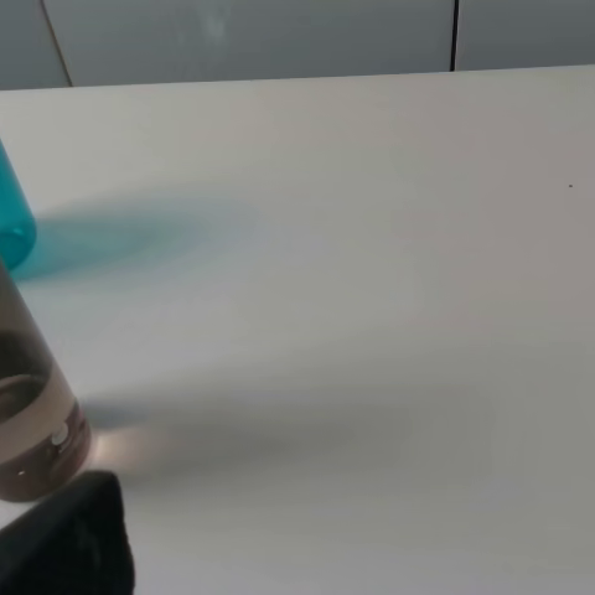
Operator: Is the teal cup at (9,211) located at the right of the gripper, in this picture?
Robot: Nope
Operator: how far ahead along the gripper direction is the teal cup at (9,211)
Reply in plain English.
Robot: Close to 37.8 centimeters.
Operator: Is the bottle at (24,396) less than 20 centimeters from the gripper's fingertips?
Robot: Nope
